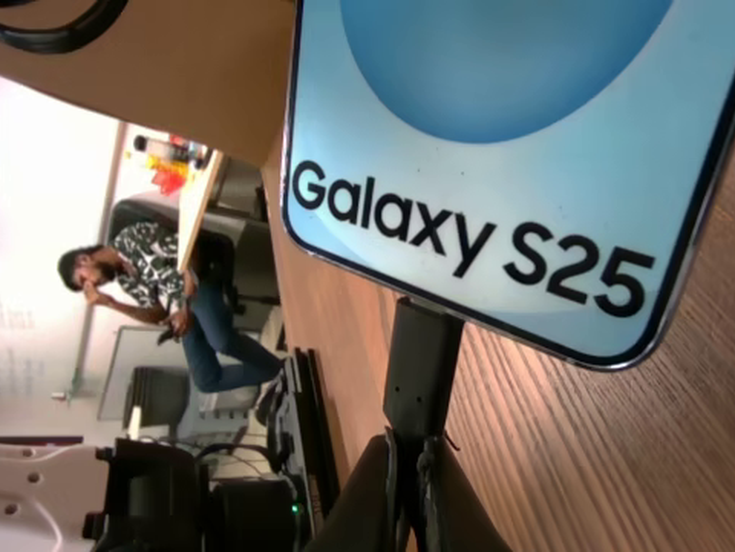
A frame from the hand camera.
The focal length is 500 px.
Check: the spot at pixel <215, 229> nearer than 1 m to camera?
Nope.
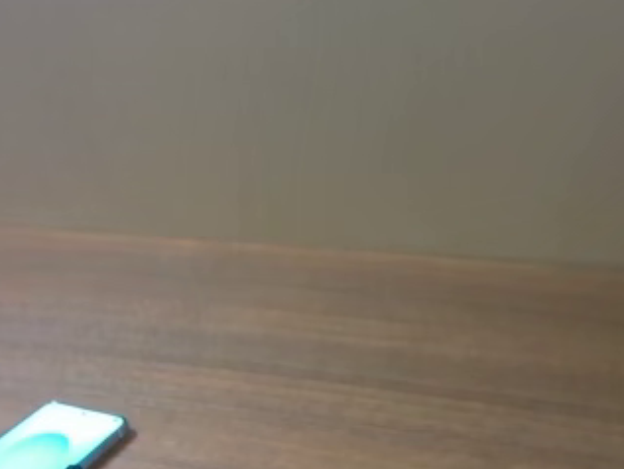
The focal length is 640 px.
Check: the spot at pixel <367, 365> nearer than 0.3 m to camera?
Nope.
